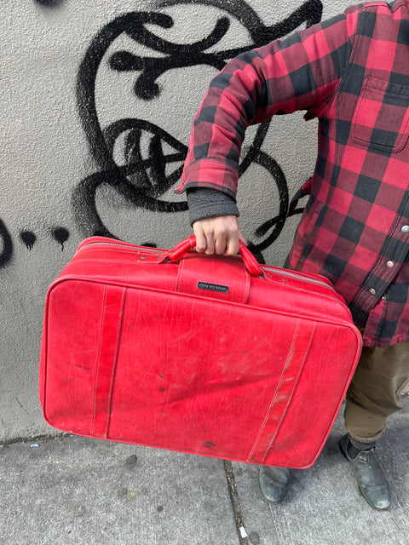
Input: Along whichever side is longest, how long is the red leather suitcase at (196, 352) in inches? Number only.
Output: 23.5
Input: Along whichever side is longest, how long is the shirt cuff at (210, 203) in inches? Number only.
Output: 3.6
Input: The gray boot at (368, 476) is how far from the camera in inches? Number only.
Output: 60.0
Input: Guess how far the shirt cuff at (210, 203) is from the lens. I need it in inches. Number only.
Output: 39.8
Input: I'm about to grab the flannel shirt sleeve at (264, 95). How wide is it in inches? Number only.
Output: 7.1
Input: Along the viewing direction, how far away is the red leather suitcase at (196, 352) in inches? Number only.
Output: 41.2
